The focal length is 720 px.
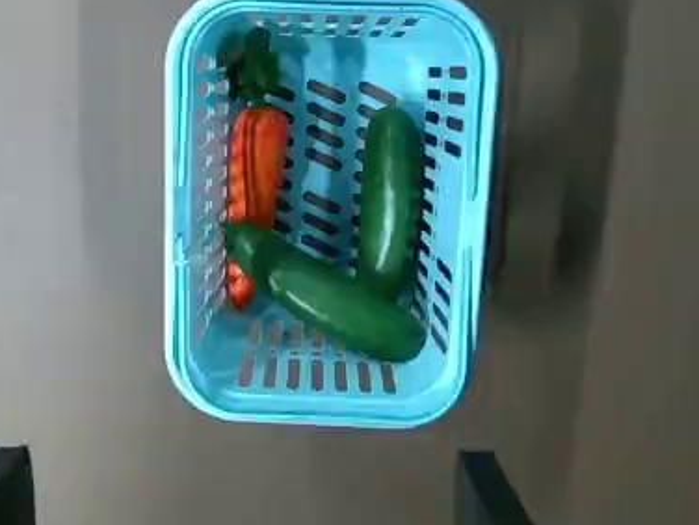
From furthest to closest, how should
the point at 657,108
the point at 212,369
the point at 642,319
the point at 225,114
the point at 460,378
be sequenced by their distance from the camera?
1. the point at 642,319
2. the point at 657,108
3. the point at 225,114
4. the point at 212,369
5. the point at 460,378

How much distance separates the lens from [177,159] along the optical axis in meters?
0.431

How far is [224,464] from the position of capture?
651 mm

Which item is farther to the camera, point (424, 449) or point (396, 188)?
point (424, 449)

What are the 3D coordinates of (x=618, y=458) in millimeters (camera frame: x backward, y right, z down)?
(-666, 233, 170)

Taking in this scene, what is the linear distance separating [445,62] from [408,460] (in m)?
0.350

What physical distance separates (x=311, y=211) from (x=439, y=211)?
0.123m

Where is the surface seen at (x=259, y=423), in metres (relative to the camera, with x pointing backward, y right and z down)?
(-0.642, -0.081, 0.141)

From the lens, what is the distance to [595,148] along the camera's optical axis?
59.2cm

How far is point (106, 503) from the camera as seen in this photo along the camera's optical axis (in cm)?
65.6

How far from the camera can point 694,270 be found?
2.046ft

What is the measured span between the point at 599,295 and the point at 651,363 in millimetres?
78

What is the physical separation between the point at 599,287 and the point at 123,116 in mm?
419

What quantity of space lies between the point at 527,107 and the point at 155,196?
0.311m

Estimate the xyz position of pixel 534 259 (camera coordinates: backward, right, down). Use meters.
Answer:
(-0.615, 0.152, -0.004)

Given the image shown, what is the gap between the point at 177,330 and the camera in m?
0.461

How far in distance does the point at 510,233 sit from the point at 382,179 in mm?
127

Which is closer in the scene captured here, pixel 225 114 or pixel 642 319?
pixel 225 114

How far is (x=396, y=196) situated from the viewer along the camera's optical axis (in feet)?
1.811

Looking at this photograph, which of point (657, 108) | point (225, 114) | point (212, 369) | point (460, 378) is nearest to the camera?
point (460, 378)

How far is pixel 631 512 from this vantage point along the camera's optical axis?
680mm

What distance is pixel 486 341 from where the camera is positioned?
0.631 m

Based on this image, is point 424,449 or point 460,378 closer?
point 460,378
